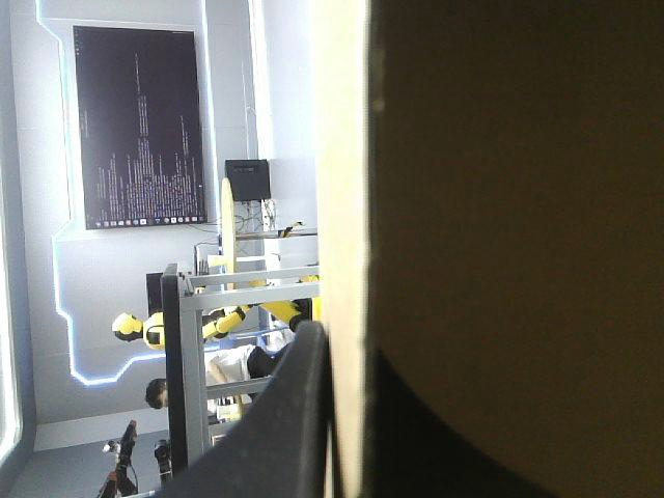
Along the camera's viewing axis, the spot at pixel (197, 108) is 464.3 cm out.
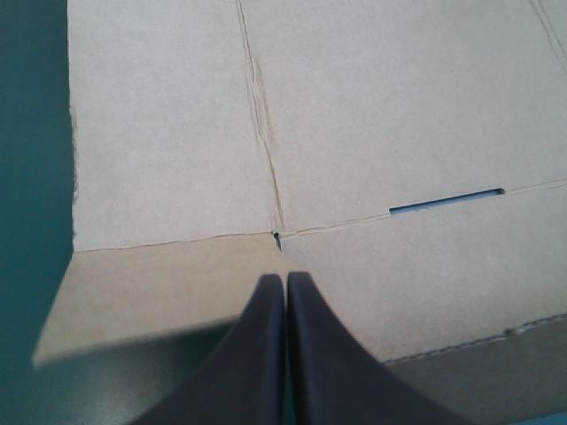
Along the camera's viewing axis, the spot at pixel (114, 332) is 21.8 cm out.
